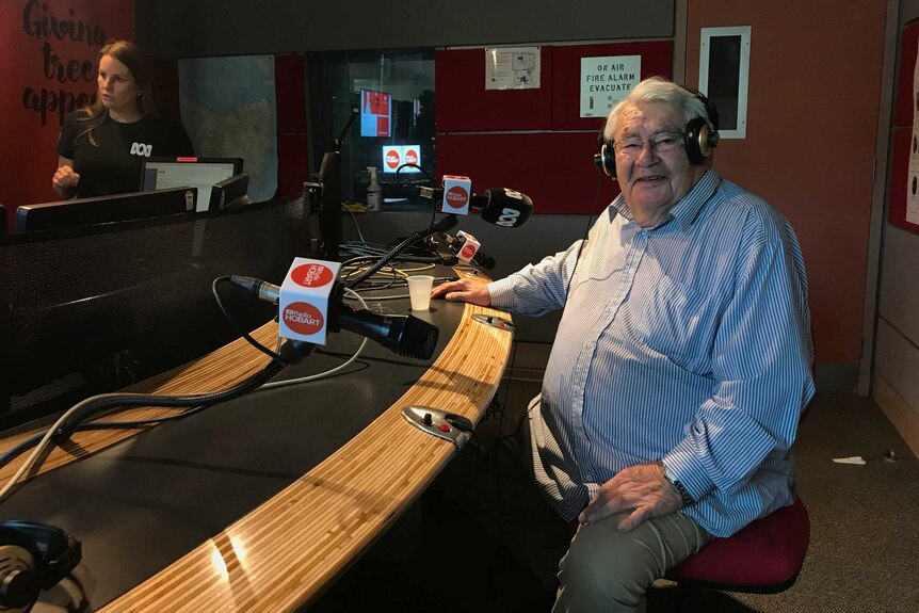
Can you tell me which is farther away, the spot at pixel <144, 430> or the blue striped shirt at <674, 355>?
blue striped shirt at <674, 355>
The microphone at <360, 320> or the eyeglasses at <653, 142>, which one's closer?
microphone
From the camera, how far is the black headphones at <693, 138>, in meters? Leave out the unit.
1.61
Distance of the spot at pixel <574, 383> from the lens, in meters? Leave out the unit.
1.64
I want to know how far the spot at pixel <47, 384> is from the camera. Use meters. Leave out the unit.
1.37
